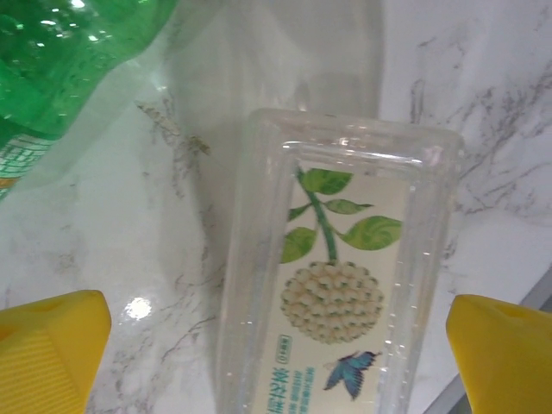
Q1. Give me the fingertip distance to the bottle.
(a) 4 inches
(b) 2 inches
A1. a

